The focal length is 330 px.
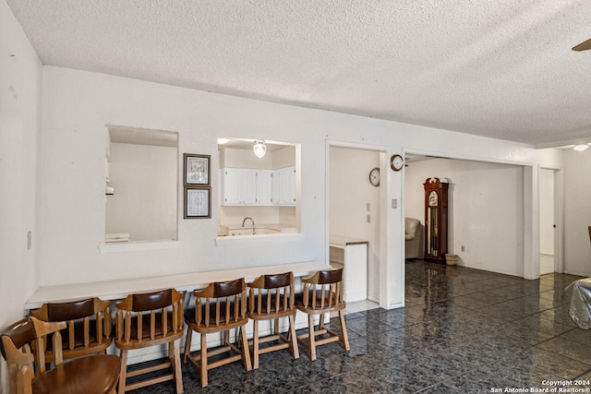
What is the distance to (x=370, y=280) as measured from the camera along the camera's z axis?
4773mm

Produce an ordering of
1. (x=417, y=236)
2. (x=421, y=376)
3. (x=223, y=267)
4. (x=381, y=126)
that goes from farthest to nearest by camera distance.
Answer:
(x=417, y=236) → (x=381, y=126) → (x=223, y=267) → (x=421, y=376)

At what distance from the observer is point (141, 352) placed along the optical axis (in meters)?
2.89

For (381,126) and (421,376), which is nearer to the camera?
(421,376)

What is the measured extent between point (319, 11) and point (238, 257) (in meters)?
2.37

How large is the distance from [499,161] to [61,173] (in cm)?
618

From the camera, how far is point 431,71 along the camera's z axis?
8.93ft

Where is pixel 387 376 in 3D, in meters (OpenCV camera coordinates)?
(0.75, 1.47, 2.68)

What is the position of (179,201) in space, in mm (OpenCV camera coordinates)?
(-1107, 44, 3139)

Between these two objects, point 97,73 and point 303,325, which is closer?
point 97,73

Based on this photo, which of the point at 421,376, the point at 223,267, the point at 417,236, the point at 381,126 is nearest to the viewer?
the point at 421,376

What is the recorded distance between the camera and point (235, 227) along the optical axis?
6.46 m

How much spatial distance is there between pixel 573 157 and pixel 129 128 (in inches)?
311

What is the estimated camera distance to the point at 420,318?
404cm

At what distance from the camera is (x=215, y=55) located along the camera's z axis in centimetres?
247

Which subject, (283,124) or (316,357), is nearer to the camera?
(316,357)

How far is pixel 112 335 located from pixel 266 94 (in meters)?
2.48

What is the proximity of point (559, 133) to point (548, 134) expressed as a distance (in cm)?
13

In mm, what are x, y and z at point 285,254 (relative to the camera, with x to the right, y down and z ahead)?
(-107, 631, 3623)

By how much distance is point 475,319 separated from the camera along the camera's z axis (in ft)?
13.1

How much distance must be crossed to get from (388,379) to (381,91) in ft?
8.45

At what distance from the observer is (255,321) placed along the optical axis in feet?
9.32

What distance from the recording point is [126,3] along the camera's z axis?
1.81 m
